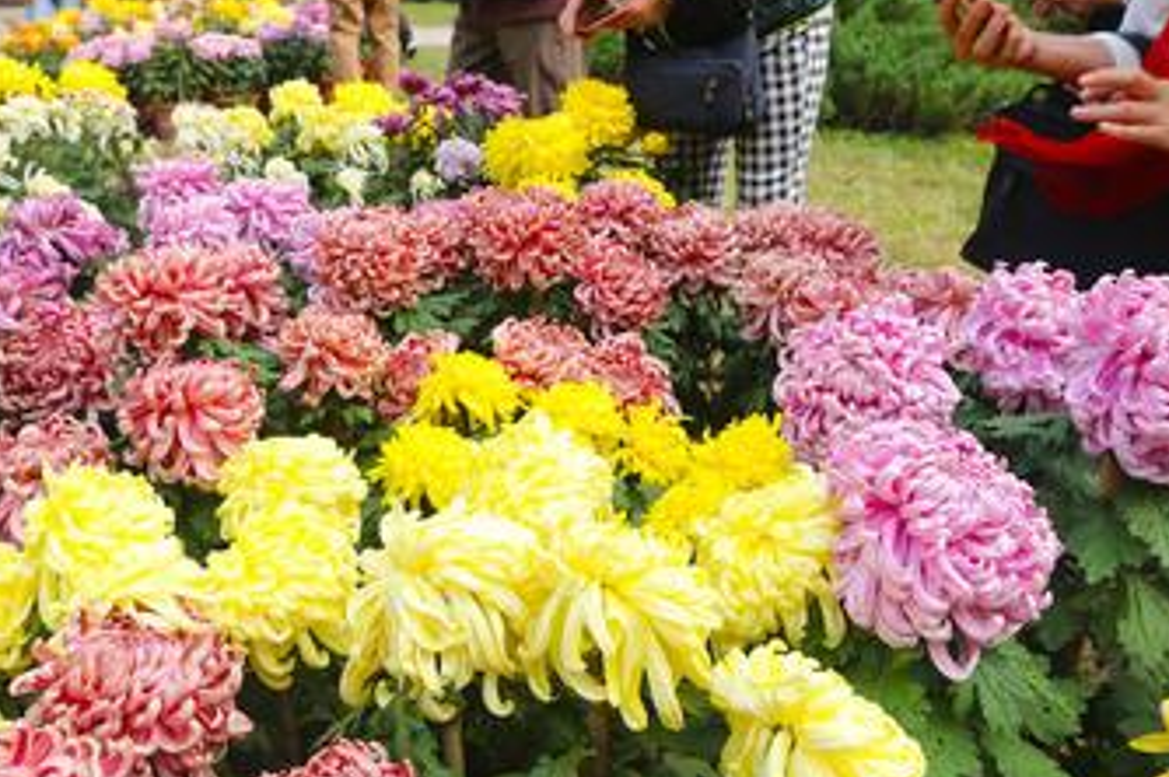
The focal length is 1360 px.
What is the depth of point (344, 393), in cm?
119.8
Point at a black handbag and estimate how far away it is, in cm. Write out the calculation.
Pixel: (694, 85)
Edge pixels: (624, 82), (761, 89)
Span in pixels = √((761 - 624)² + (89 - 82)²) = 137 px
Real span ≈ 18.0 cm
Depth = focal length · real span / span in pixels = 1360 · 18.0 / 137 = 178.7 cm
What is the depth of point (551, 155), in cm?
165.1
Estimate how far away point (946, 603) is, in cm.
87.1
